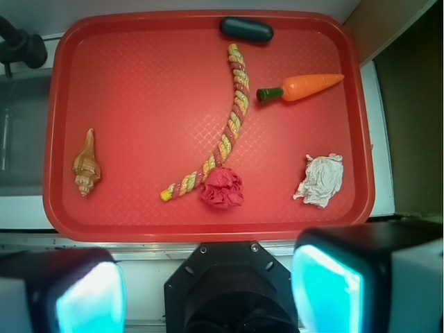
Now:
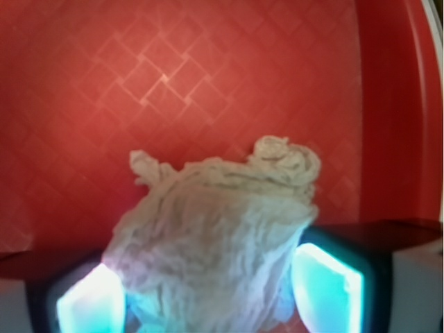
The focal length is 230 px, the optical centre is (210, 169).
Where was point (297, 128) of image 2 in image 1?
[336, 152]
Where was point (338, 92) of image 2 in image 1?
[346, 144]
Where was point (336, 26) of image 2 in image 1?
[344, 129]
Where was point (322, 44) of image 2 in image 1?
[341, 133]
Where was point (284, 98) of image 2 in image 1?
[333, 145]
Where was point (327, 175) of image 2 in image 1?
[345, 163]
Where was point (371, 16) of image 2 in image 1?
[352, 127]
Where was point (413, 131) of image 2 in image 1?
[363, 151]
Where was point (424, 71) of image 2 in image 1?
[364, 139]
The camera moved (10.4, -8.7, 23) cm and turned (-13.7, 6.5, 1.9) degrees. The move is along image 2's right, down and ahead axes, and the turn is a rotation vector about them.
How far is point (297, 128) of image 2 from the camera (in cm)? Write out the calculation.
Same point in image 1: (336, 152)
Lens distortion: small
Without the rotation = (336, 152) rotated by (13.7, -6.5, -1.9) degrees = (307, 93)
Shift in y = 93 − 128 = -35 px
Pixels from centre = 93 − 169 = -76 px
Depth = (focal length × move down − pixels from centre × move ahead) / shift = (230 × (-8.7) − (-76) × 23) / (-35) = (-2001 − (-1748)) / (-35) = -253 / (-35) = 7.2 cm
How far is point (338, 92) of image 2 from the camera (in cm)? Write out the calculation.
Same point in image 1: (346, 144)
Lens distortion: too large to triangulate
Depth ≈ 6.8 cm
